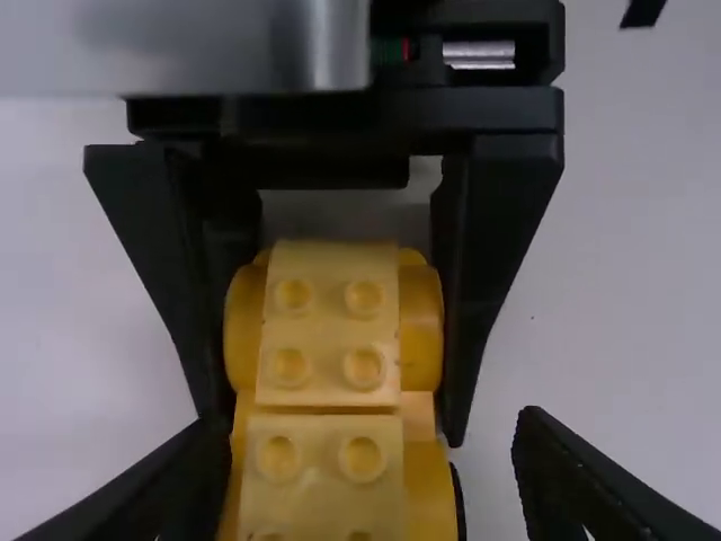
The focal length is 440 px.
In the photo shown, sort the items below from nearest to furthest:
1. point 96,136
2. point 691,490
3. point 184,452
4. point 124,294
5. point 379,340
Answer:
point 184,452 < point 379,340 < point 691,490 < point 124,294 < point 96,136

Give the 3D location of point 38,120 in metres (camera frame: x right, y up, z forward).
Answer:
(-0.138, 0.064, 0.182)

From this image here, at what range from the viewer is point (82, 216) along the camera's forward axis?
0.162 meters

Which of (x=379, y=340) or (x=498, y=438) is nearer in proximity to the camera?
(x=379, y=340)

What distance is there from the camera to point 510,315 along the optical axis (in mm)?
145

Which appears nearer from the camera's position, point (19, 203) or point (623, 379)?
point (623, 379)

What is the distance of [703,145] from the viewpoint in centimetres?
17.3

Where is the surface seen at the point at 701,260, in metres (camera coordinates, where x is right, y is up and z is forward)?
(0.116, 0.005, 0.152)

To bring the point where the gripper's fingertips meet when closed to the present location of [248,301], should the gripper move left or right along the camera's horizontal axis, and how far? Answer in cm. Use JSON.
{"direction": "left", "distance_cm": 2.9}

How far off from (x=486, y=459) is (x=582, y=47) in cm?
18.2

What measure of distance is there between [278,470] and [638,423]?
0.109 meters

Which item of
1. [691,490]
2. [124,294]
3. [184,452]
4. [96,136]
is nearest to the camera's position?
[184,452]

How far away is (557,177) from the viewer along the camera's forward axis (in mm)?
89

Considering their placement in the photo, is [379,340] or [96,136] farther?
[96,136]

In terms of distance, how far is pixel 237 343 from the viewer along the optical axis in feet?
0.341

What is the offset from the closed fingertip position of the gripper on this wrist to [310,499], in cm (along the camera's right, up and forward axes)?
(-1.1, -0.6, -1.6)

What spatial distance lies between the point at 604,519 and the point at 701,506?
9.1 centimetres

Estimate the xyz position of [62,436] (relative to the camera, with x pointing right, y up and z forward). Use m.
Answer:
(-0.092, -0.048, 0.130)

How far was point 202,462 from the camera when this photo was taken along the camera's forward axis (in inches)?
3.15

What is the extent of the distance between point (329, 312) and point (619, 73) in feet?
0.579

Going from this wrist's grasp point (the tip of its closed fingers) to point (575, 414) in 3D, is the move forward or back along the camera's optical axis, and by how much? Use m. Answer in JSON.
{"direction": "forward", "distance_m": 0.037}

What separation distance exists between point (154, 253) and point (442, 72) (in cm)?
7.3

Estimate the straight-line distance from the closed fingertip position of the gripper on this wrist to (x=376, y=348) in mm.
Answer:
18

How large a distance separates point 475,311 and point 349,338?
0.096ft

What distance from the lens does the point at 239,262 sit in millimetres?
136

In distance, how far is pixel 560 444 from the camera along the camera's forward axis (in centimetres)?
7.4

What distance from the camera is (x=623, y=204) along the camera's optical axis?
16.2cm
